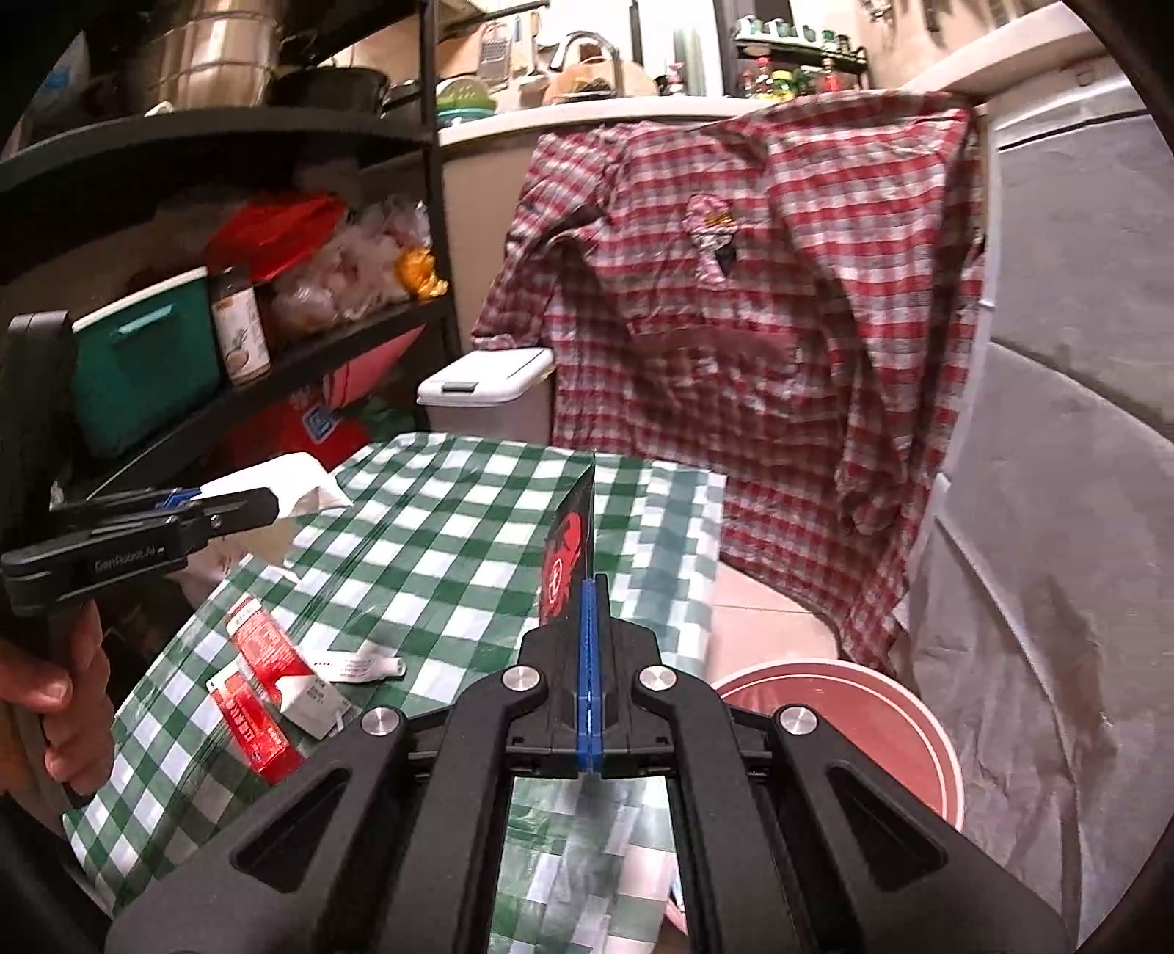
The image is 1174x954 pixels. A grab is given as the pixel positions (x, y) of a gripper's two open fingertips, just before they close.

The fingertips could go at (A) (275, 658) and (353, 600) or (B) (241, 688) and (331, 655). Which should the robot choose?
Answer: B

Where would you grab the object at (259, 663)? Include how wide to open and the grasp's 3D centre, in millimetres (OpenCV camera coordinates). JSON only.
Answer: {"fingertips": [[255, 696], [310, 647]], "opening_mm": 62, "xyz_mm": [-224, 140, 255]}

